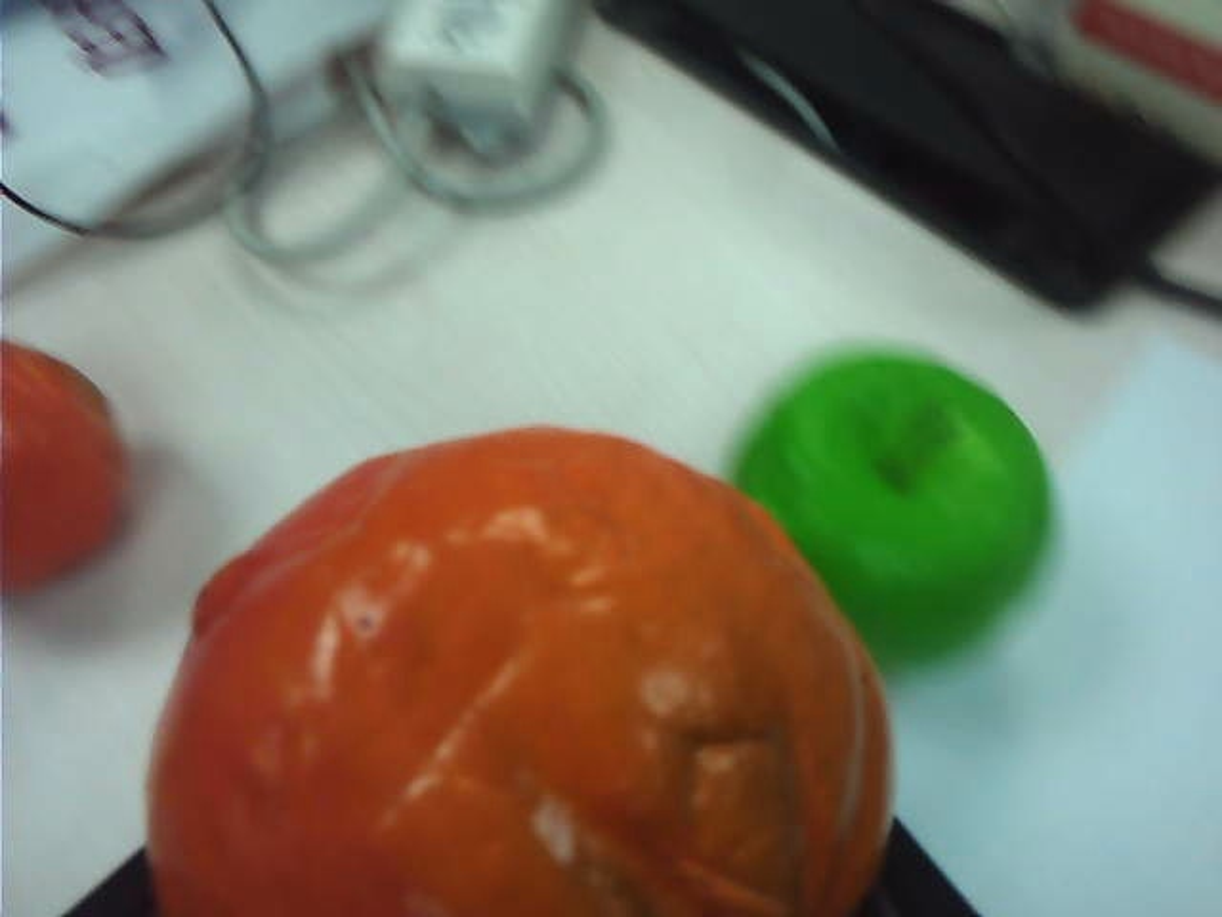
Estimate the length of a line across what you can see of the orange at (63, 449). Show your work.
Actual span ~ 6.3 cm
Edges: (63, 362), (63, 572)
Span in pixels = 572 - 362 = 210 px
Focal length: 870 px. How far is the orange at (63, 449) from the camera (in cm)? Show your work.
Distance from the camera = focal length * actual span / span in pixels = 870 * 6.3 / 210 = 26.1 cm
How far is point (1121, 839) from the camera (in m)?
0.219
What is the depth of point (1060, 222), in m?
0.315
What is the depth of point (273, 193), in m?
0.364
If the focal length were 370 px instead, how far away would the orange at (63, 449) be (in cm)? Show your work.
Distance from the camera = focal length * actual span / span in pixels = 370 * 6.3 / 210 = 11.1 cm
